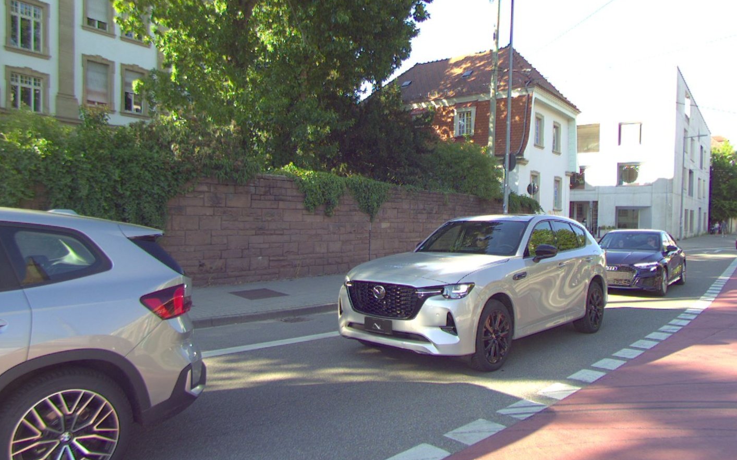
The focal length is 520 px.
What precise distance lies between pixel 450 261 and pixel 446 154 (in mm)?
15310

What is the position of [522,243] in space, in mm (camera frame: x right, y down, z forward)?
(1845, 154, 6240)

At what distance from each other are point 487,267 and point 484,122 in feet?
75.9

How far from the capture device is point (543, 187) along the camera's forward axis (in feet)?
94.1

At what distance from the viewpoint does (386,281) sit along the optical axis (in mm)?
5513

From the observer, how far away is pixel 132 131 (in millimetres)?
9890

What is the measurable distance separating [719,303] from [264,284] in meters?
8.92

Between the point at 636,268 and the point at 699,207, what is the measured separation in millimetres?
51833

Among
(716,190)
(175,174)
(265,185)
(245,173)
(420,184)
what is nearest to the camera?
(175,174)

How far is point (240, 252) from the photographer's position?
37.4ft

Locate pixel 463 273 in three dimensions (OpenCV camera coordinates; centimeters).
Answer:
(97, 42, 528)

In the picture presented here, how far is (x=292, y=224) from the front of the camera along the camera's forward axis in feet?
40.7

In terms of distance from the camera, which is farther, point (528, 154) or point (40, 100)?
point (40, 100)

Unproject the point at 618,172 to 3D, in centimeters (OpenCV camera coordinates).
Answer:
(2117, -469, 4440)

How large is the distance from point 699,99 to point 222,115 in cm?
5221

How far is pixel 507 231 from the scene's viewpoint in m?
8.70

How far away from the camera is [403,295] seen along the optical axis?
555 cm

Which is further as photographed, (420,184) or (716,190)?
(716,190)

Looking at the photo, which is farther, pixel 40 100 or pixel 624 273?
pixel 40 100

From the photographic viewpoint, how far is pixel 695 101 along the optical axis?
162 feet

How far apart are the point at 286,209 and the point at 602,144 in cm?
4011

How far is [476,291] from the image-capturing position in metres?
5.22

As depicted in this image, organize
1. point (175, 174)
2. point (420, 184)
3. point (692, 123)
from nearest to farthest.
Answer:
point (175, 174) → point (420, 184) → point (692, 123)
